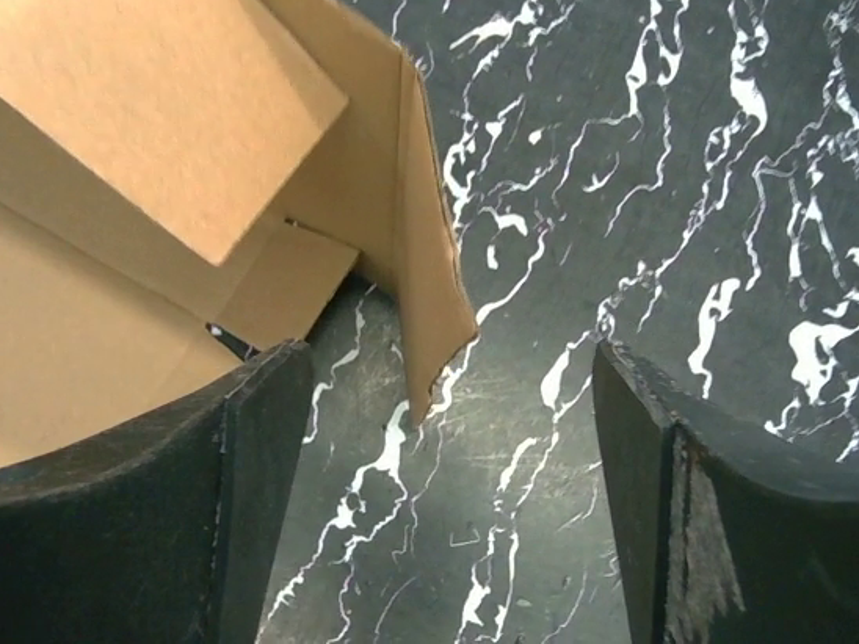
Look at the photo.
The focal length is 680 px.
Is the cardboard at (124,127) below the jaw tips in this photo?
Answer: no
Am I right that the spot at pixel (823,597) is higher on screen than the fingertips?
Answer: no
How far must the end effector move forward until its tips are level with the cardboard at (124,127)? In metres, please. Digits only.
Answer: 0.029
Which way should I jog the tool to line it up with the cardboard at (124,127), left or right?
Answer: left
